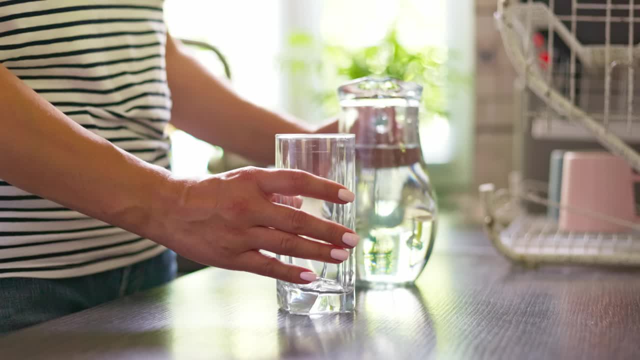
The drinking glass at pixel [341, 172] width? In inches, please.

2.5

how far away is the glass pitcher at pixel [390, 179] from the camera in this shot
In inches, please.

38.6

Measure the drinking glass at pixel [341, 172] for me, longest side. In inches, please.

6.0

which is larger the glass pitcher at pixel [390, 179] or the pitcher lid at pixel [379, 89]

glass pitcher

